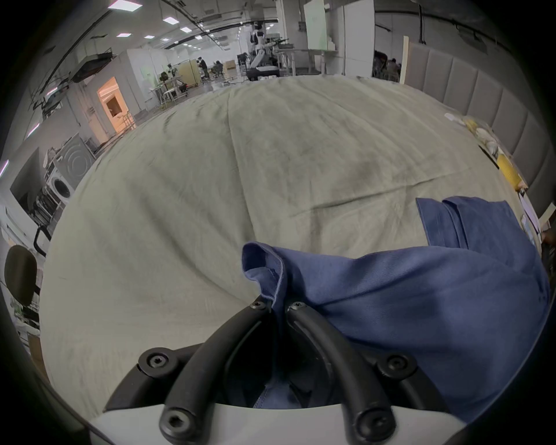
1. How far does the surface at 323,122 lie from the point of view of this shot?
213 mm.
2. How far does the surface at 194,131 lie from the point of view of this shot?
250 mm.
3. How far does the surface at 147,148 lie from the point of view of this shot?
262 mm.
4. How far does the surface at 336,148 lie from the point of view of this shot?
172 mm.
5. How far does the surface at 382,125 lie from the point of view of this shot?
210 mm.
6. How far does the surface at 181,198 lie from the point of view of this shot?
152 mm.
